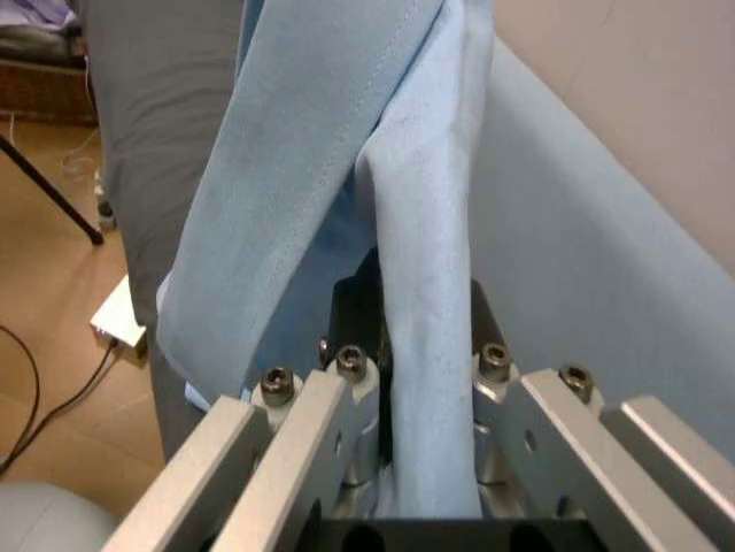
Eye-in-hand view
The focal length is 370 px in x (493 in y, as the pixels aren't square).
Question: nearer the camera? the spot at pixel 682,327 or the spot at pixel 82,447
Answer: The spot at pixel 682,327 is nearer.

Question: nearer the camera? the spot at pixel 710,148 or the spot at pixel 37,426
Answer: The spot at pixel 710,148 is nearer.

Question: nearer the camera? the spot at pixel 79,455 or the spot at pixel 624,291
Answer: The spot at pixel 624,291 is nearer.

Question: For the log: distance between the spot at pixel 37,426 and the spot at pixel 710,148?
Answer: I'd say 150.3 centimetres.

Question: i need the depth for the spot at pixel 666,215
Answer: Close to 58.6 centimetres.

Question: What is the Euclidean distance between the spot at pixel 82,447 and the spot at pixel 79,455?
Answer: Approximately 1.5 centimetres.

